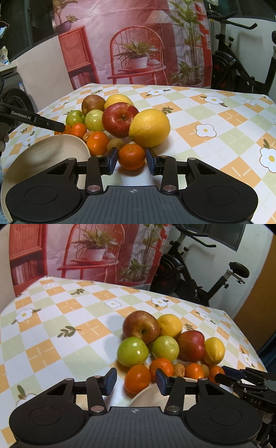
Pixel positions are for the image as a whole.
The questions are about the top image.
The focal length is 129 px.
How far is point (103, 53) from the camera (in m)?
0.803
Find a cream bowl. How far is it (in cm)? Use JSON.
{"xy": [48, 151], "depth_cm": 21.5}
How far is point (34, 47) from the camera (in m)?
0.853
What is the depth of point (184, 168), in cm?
8.6
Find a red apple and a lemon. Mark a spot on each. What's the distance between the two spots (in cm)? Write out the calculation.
Red apple: at (119, 119), depth: about 20.9 cm
Lemon: at (149, 127), depth: about 17.1 cm
Gap across the image: about 4.4 cm
Depth gap = 20.9 - 17.1 = 3.8 cm
Total distance = sqrt(gap across the image^2 + depth gap^2) = sqrt(4.4^2 + 3.8^2) = 5.8 cm
